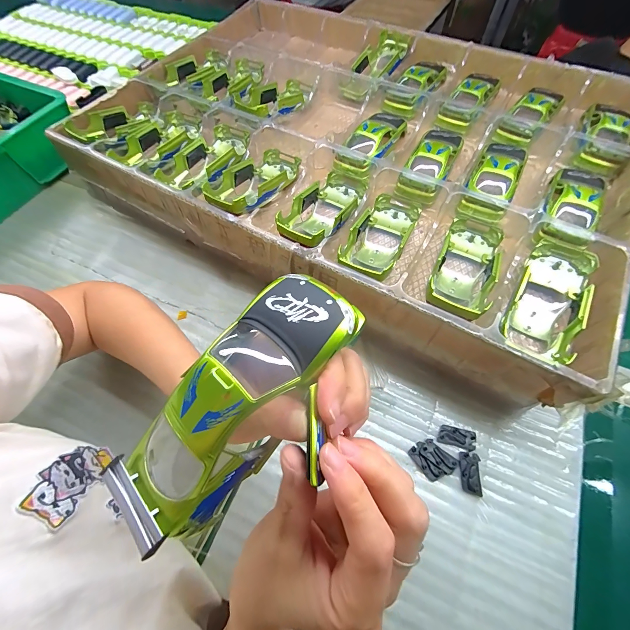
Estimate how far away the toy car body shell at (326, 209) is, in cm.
32.8
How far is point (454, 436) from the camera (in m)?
0.279
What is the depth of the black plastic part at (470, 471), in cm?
26.7
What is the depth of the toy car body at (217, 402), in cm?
13.3
